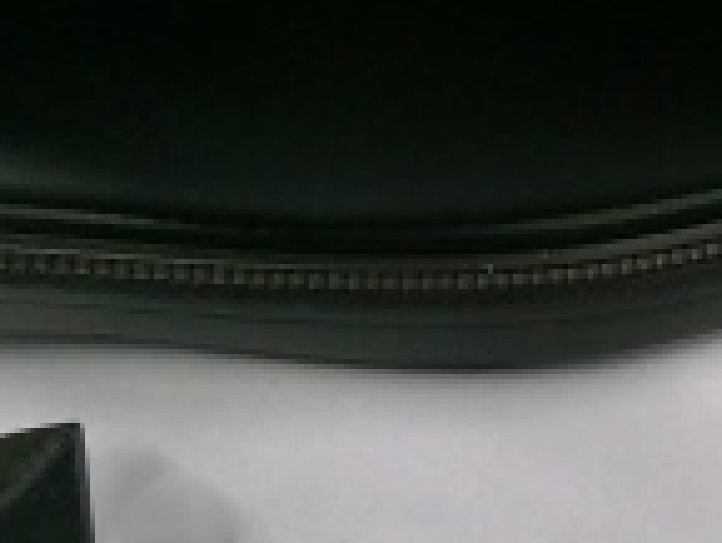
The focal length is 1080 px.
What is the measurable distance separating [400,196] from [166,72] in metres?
0.027

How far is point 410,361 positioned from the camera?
0.131 meters

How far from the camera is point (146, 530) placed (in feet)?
0.414

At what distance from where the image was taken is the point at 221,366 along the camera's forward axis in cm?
14.0

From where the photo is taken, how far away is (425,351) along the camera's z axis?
127 millimetres

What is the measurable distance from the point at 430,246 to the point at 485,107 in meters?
0.018

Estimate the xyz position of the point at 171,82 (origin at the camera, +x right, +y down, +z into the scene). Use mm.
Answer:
(-16, -17, 102)

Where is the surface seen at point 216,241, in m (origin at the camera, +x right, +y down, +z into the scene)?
(-0.014, -0.003, 0.116)

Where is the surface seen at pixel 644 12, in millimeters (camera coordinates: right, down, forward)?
(26, -24, 100)

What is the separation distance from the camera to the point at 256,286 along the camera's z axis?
118mm

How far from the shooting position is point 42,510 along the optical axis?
0.086m

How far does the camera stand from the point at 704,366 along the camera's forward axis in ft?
0.426

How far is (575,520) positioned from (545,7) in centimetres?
5.9

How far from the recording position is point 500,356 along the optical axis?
0.420 feet

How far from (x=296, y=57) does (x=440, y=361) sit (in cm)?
4.5

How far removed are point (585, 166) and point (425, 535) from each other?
0.047 m

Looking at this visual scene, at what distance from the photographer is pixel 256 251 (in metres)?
0.116

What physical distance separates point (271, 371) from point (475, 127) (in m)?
0.046
